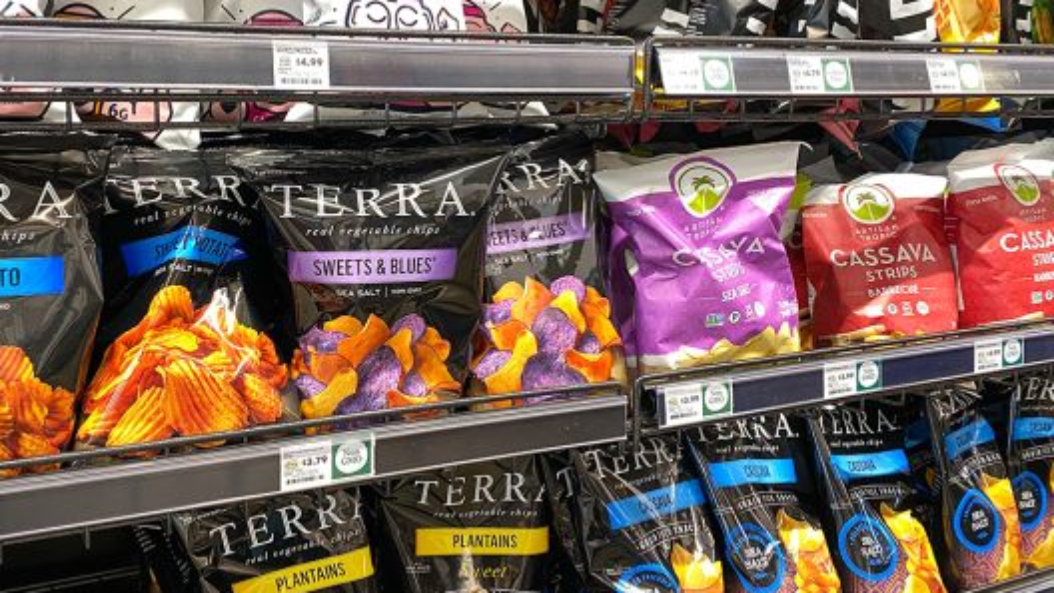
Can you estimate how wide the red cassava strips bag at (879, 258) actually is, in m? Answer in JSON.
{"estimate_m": 0.17}
